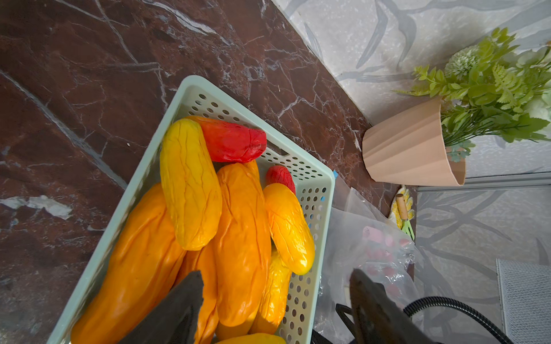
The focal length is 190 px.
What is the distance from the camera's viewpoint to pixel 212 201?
182 millimetres

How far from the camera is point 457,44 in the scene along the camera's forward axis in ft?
1.307

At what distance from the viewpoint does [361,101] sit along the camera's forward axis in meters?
0.582

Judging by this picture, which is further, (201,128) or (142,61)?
(142,61)

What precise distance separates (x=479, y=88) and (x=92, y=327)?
58.7 cm

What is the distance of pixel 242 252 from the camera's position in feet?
0.656

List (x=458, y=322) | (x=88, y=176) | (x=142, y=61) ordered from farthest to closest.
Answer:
(x=458, y=322)
(x=142, y=61)
(x=88, y=176)

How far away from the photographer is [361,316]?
0.082 meters

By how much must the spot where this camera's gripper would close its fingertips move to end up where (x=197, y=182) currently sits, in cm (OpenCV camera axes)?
(-7.3, -4.1, 8.7)

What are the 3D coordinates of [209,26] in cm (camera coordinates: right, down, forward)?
(-10.4, -21.7, 30.9)

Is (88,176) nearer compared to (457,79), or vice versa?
(88,176)

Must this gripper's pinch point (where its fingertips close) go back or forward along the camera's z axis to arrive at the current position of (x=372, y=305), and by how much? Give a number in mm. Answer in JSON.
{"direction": "back", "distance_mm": 23}

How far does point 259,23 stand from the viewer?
0.375 metres

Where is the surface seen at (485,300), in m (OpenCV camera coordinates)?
(0.628, 0.360, 0.571)

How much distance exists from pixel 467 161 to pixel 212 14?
0.856 meters

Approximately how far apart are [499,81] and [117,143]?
515mm

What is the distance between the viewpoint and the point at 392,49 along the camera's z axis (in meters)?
0.445

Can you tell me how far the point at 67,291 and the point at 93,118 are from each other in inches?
6.49

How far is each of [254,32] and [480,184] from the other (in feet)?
2.888

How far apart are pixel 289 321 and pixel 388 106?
573mm

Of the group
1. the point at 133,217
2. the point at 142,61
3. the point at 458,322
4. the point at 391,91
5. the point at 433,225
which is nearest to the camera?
the point at 133,217

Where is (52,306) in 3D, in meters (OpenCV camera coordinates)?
(-0.207, 0.118, 0.180)

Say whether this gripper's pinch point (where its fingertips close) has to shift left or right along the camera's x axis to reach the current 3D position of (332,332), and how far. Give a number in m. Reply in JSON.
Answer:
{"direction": "right", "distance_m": 0.117}

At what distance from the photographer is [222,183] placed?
214 millimetres

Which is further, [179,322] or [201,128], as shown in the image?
[201,128]

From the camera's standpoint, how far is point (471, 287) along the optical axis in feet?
1.980

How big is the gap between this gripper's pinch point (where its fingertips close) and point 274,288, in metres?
0.201
